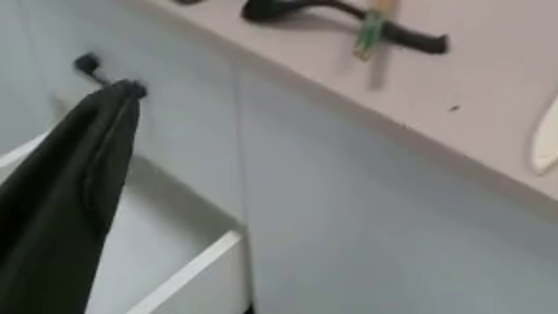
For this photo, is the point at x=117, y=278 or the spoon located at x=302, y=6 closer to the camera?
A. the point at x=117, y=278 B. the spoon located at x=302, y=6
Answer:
B
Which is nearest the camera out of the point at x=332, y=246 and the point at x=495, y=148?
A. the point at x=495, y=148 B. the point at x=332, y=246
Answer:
A
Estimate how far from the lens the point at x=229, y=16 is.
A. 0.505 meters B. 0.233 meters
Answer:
A
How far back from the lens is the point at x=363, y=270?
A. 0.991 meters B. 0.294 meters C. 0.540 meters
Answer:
C
